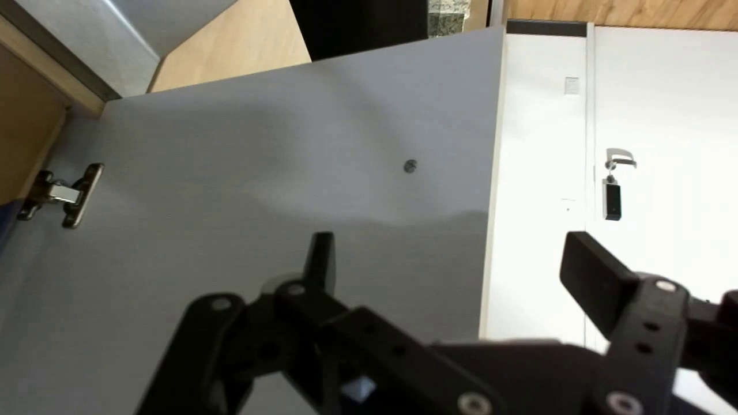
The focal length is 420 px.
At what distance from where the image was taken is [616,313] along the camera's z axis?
0.416ft

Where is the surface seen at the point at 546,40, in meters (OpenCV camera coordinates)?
(0.927, -0.894, 2.246)

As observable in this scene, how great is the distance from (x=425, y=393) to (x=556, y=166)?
2.16 meters

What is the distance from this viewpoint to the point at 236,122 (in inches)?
12.58

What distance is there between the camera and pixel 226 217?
0.940 ft

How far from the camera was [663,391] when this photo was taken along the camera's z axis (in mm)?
73

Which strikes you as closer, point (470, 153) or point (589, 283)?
point (589, 283)

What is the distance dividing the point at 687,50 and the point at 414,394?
2.74 metres

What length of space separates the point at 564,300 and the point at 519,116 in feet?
3.01

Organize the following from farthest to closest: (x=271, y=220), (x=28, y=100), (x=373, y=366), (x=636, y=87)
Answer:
(x=636, y=87)
(x=28, y=100)
(x=271, y=220)
(x=373, y=366)

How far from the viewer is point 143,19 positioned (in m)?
0.39

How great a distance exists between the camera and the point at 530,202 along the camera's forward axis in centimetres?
199.7

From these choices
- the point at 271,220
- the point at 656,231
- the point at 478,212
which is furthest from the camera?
the point at 656,231

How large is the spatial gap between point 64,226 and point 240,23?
14.61 inches

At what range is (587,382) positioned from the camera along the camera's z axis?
85 millimetres

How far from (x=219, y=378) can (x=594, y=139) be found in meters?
2.29

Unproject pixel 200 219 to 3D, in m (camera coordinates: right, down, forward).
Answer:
(-0.120, 0.008, 0.296)

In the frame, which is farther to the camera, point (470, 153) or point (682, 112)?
point (682, 112)

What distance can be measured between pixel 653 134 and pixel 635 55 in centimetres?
44.6

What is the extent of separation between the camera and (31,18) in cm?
31.3

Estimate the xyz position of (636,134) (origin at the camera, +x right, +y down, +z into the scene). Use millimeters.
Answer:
(1275, -355, 2035)

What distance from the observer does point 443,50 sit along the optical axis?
0.855 feet
